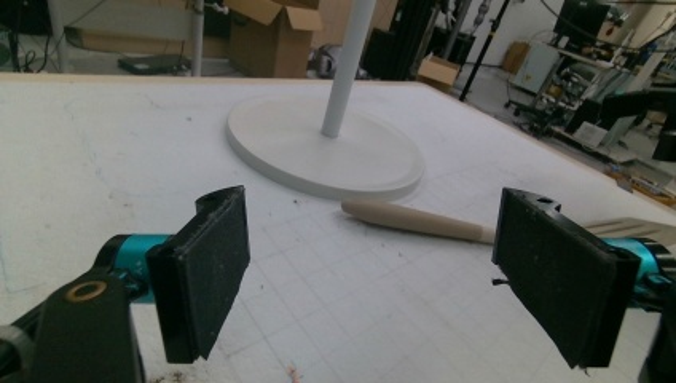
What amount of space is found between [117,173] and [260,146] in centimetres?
11.2

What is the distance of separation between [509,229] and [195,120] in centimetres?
32.0

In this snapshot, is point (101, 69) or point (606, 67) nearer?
point (101, 69)

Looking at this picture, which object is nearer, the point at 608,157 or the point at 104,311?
the point at 104,311

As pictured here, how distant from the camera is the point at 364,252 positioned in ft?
0.798

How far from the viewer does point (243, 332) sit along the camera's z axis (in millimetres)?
172

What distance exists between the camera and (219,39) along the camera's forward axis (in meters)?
2.379

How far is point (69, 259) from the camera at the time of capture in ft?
0.590

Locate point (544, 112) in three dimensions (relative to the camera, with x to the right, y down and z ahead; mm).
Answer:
(1985, -760, 3310)

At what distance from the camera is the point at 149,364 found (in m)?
0.148

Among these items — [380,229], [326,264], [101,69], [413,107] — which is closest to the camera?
[326,264]

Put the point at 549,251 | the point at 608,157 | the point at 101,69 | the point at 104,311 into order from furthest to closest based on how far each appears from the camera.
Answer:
the point at 608,157
the point at 101,69
the point at 549,251
the point at 104,311

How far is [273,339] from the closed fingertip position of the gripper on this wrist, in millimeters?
98

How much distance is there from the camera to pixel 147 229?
210 millimetres

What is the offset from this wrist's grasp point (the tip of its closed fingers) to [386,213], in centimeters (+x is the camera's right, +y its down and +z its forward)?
(2.7, 0.9, 15.1)

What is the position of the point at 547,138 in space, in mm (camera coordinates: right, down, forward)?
(1872, -478, 3076)

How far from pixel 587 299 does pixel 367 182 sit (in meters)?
0.241

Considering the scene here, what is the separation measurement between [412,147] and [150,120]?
0.270 metres

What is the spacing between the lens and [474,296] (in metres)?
0.235

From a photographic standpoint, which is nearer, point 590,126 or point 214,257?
point 214,257

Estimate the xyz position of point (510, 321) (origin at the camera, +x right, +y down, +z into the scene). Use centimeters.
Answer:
(11.3, 8.5, 22.5)

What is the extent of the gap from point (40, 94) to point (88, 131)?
0.079 meters

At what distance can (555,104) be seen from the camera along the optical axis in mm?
3350

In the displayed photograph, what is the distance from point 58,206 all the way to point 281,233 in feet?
0.443

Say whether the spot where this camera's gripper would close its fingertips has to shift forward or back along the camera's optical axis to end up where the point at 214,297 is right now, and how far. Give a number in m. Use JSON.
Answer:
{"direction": "back", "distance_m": 0.038}

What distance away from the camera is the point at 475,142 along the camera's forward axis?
0.503 metres

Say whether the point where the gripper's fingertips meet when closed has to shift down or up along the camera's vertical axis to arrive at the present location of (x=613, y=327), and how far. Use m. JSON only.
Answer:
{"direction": "down", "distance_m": 0.018}
